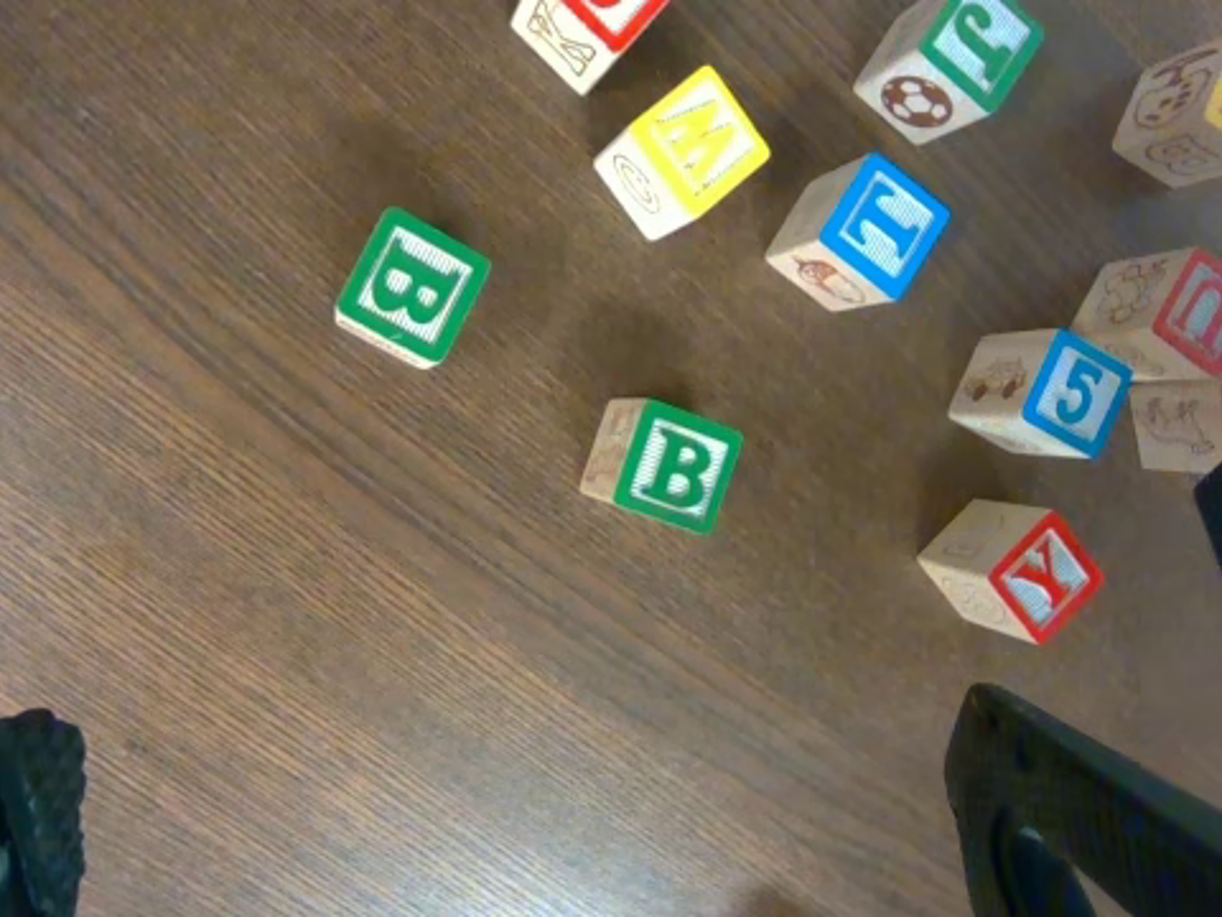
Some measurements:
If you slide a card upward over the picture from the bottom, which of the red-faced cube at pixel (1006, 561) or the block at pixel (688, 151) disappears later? the block
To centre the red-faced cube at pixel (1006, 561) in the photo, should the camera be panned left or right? right
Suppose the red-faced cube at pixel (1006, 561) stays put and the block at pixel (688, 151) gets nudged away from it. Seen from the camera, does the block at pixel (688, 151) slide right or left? left
